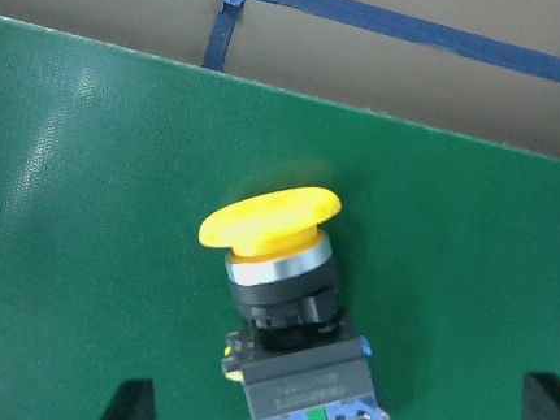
Input: Grasp planning: width of the yellow button @ (270, 225)? Give it in cm. Answer in JSON.
Output: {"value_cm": 1.8}
Input: How much length does the yellow button @ (270, 225) have? Give it in cm. Answer in JSON.
Output: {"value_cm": 4.1}
Input: what is distance of the yellow button @ (270, 225) to the camera
Give it in cm. Answer in JSON.
Output: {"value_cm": 16.4}
